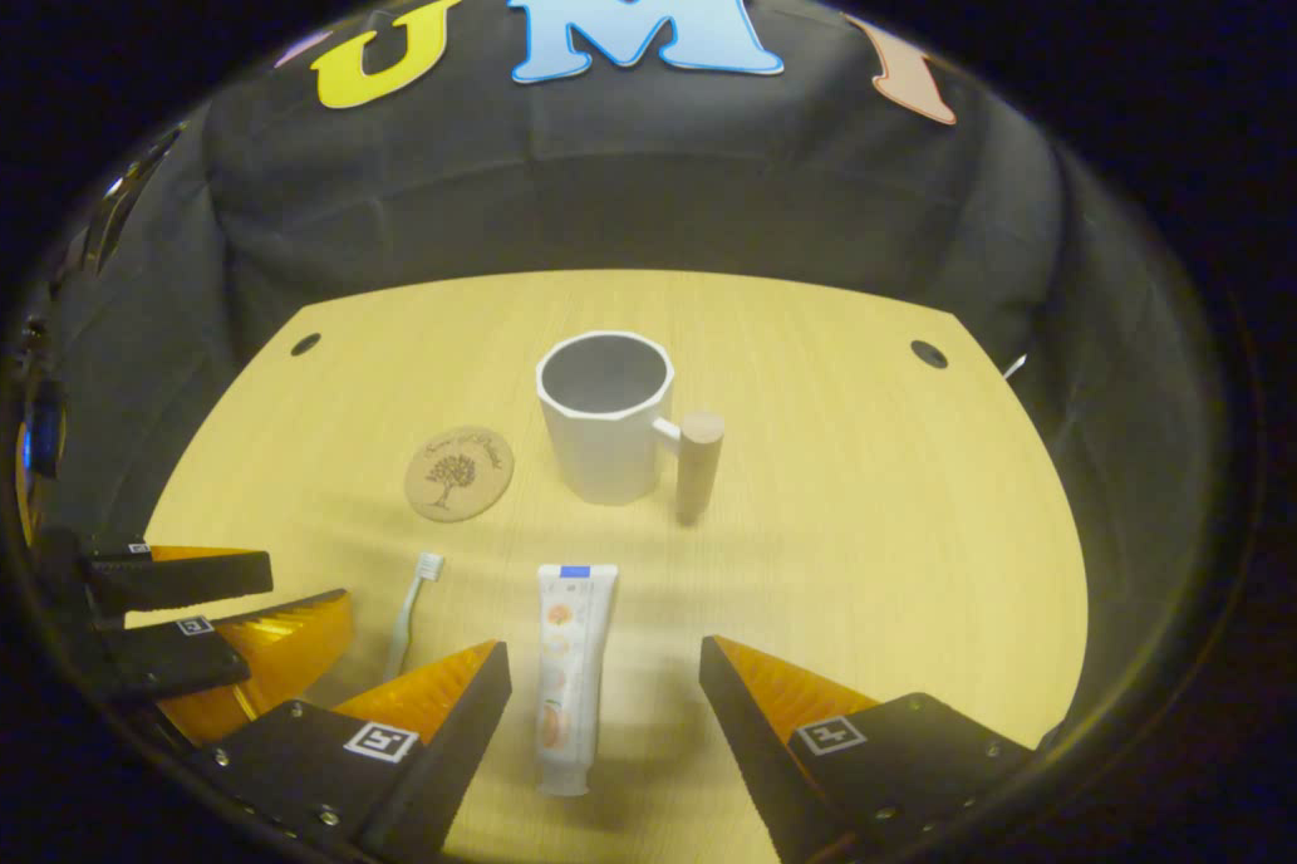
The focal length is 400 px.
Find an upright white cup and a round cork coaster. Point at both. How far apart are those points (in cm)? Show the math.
Upright white cup: pixel (607, 418), depth ≈ 19.2 cm
Round cork coaster: pixel (458, 474), depth ≈ 28.7 cm
Gap across the image ≈ 11.6 cm
Depth gap = 28.7 − 19.2 = 9.5 cm
Total distance = √(gap across the image² + depth gap²) = √(11.6² + 9.5²) = 15.0 cm
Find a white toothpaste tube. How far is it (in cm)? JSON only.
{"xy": [570, 672], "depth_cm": 18.6}
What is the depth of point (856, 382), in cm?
32.5
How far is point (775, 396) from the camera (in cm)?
32.0
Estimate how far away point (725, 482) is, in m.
0.27
